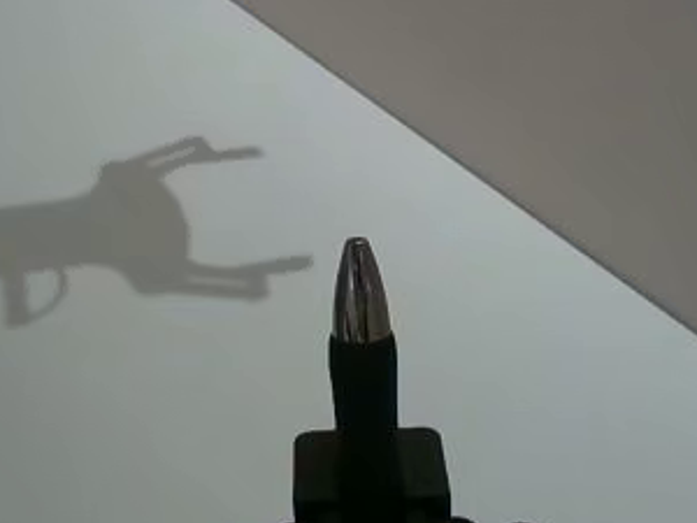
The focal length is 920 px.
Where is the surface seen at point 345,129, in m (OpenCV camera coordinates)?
(-0.002, -0.086, 0.583)

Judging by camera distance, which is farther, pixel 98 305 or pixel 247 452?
pixel 98 305

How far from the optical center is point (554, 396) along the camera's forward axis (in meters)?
0.463

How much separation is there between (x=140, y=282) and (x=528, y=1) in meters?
0.255

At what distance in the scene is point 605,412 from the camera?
46.1 centimetres

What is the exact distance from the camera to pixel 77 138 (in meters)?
0.553

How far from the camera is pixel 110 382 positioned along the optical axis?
0.431 m

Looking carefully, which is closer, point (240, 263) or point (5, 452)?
point (5, 452)

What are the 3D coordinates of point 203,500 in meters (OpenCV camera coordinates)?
(-0.061, 0.100, 0.395)

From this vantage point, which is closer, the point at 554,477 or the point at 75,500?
the point at 75,500

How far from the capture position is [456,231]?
20.95 inches

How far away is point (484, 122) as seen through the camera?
1.797 ft

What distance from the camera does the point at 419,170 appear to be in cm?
56.4

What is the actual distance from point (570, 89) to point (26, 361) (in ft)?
1.022

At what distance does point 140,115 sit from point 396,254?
0.634ft

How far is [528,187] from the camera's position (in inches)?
21.44

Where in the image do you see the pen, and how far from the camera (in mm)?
(361, 354), 153 mm

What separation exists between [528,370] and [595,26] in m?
0.180
